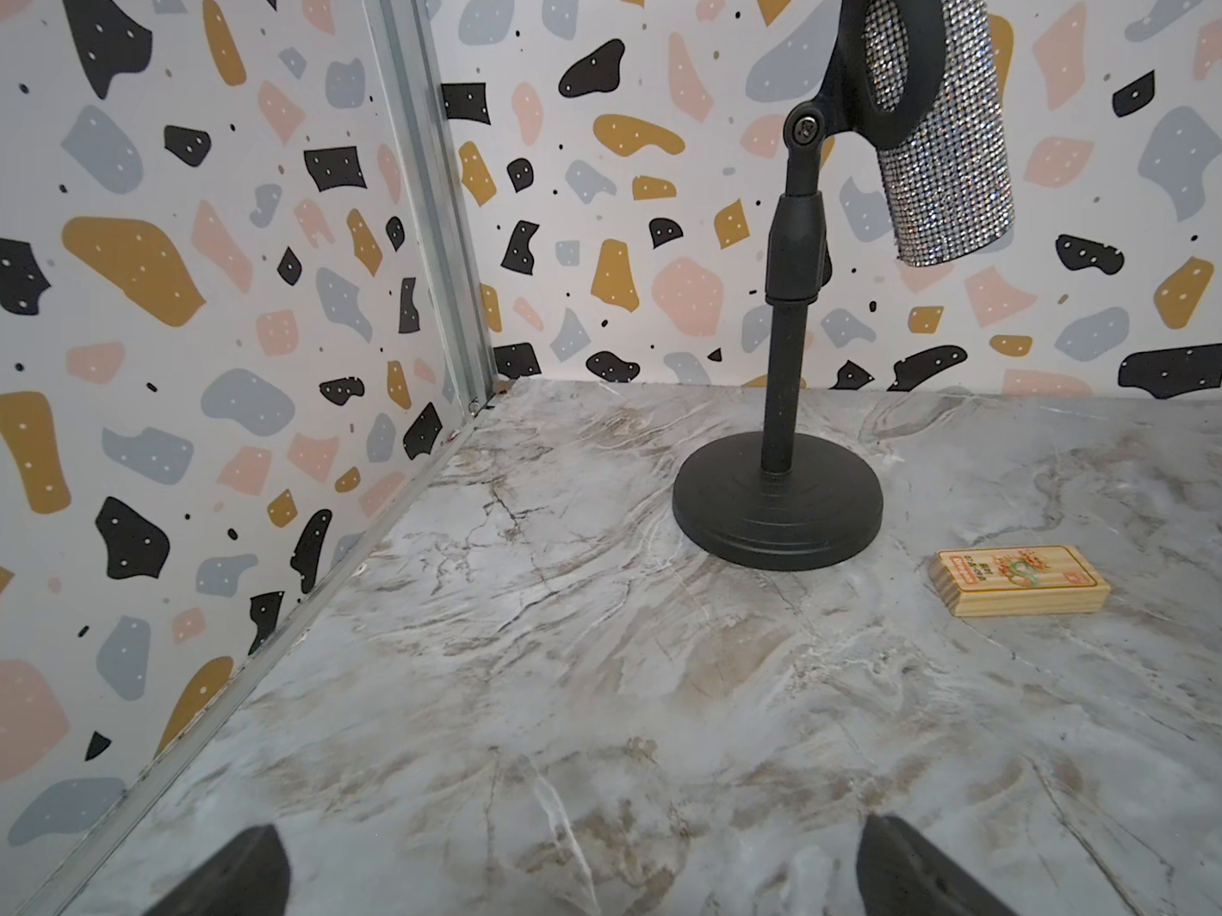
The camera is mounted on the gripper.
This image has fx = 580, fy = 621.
1. What's the grasp width for the small wooden block at (1007, 580)? Round it.
around 3 centimetres
2. how far between the black round stand at (801, 519) and the glittery silver cylinder at (944, 175)
Round it.
around 15 centimetres
3. Can you tell how far the glittery silver cylinder is from the camera? Round it.
around 21 centimetres
